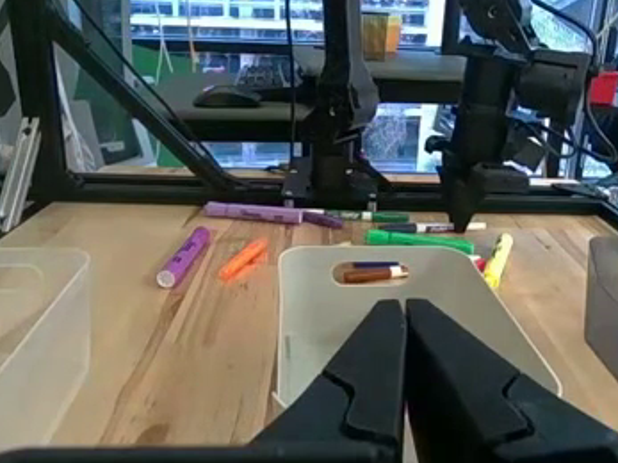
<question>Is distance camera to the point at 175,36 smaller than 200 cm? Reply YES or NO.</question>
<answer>NO.</answer>
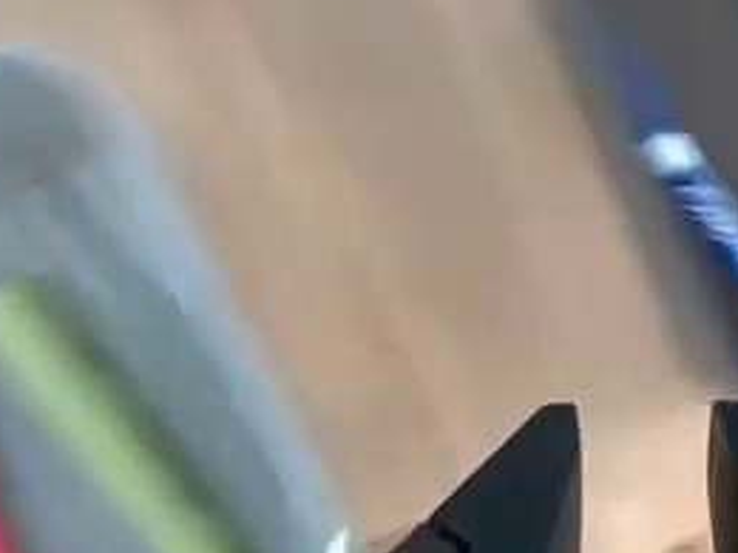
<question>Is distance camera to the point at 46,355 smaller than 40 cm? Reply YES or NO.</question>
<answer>YES.</answer>
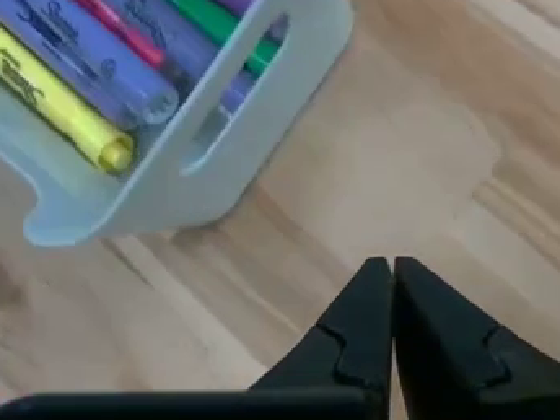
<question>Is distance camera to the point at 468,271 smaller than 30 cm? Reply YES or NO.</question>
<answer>YES.</answer>
